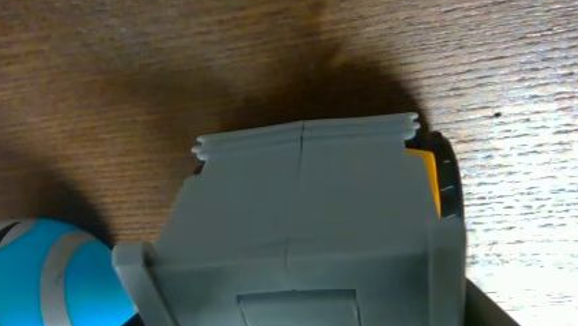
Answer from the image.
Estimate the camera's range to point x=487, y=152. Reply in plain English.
The camera is 120 mm from point x=487, y=152.

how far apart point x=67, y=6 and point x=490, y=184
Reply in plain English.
Straight line: 122 mm.

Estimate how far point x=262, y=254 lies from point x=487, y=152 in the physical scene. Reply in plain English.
That's roughly 80 mm.

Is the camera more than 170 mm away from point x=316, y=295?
no

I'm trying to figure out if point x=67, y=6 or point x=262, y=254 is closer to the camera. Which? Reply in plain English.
The nearer one is point x=262, y=254.

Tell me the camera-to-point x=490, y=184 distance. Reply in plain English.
Somewhere near 126 mm.

